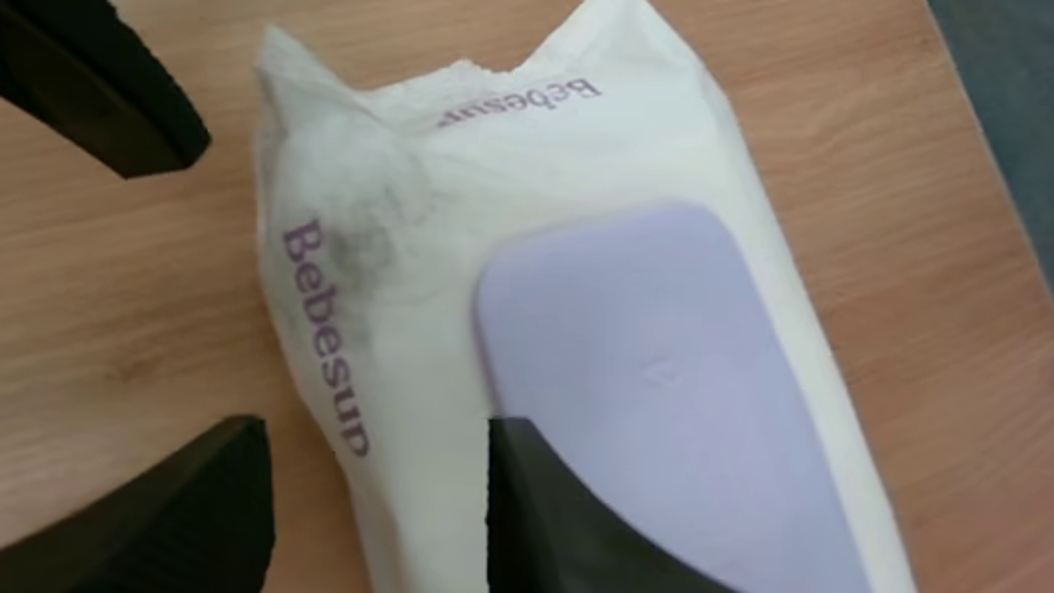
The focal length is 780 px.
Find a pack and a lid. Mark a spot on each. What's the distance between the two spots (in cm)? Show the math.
Pack: at (404, 248), depth ≈ 16.1 cm
Lid: at (673, 388), depth ≈ 16.4 cm
Gap across the image ≈ 6.4 cm
Depth gap = 16.4 - 16.1 = 0.3 cm
Distance = √(gap across the image² + depth gap²) = √(6.4² + 0.3²) = 6.4 cm
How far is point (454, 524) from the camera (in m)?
0.151
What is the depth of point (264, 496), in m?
0.118
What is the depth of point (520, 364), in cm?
15.6
